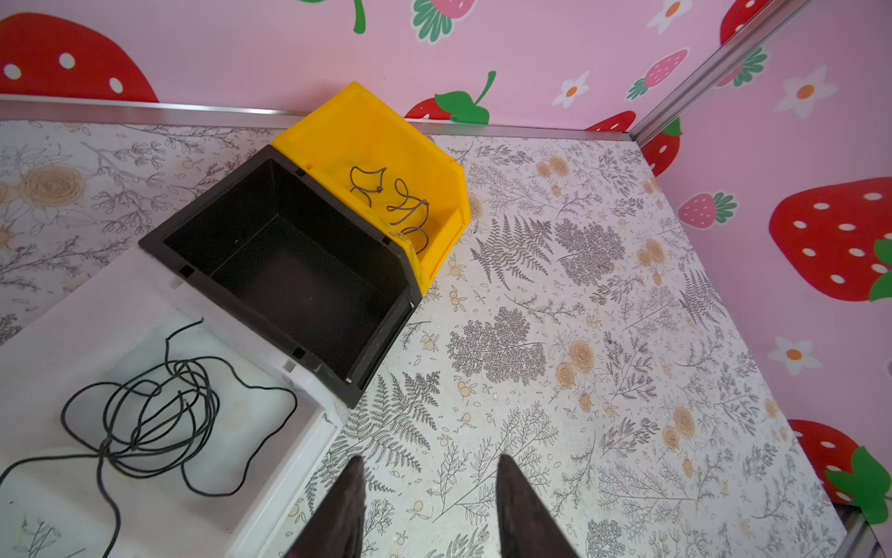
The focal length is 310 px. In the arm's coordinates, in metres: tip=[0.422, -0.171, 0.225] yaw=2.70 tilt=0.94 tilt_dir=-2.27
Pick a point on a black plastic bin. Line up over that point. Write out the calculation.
Black plastic bin: pixel (267, 245)
Going straight down, the gripper lands at: (350, 456)
Offset right in the image ~ -0.099 m
Offset up in the image ~ 0.179 m
Image right, in the arm's axes = (cos(yaw), sin(yaw)) = (cos(2.70), sin(2.70)) = (-0.904, 0.427)
Image up, in the arm's axes = (-sin(yaw), cos(yaw)) = (-0.427, -0.904)
Move = offset right * image right + offset up * image up = -0.099 * (-0.904, 0.427) + 0.179 * (-0.427, -0.904) = (0.013, -0.204) m
Goal = tip + move = (0.422, -0.171) + (0.013, -0.204) = (0.435, -0.375) m
Length of the move = sqrt(0.013**2 + (-0.204)**2) = 0.204 m
Lined up already (within 0.02 m)? 0.204 >= 0.02, so no
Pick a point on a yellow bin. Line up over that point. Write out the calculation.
Yellow bin: pixel (354, 138)
Going straight down, the gripper lands at: (350, 456)
Offset right in the image ~ -0.030 m
Offset up in the image ~ 0.303 m
Image right, in the arm's axes = (cos(yaw), sin(yaw)) = (cos(2.70), sin(2.70)) = (-0.904, 0.427)
Image up, in the arm's axes = (-sin(yaw), cos(yaw)) = (-0.427, -0.904)
Move = offset right * image right + offset up * image up = -0.030 * (-0.904, 0.427) + 0.303 * (-0.427, -0.904) = (-0.102, -0.287) m
Goal = tip + move = (0.422, -0.171) + (-0.102, -0.287) = (0.320, -0.458) m
Length of the move = sqrt((-0.102)**2 + (-0.287)**2) = 0.305 m
Lined up already (within 0.02 m)? 0.305 >= 0.02, so no
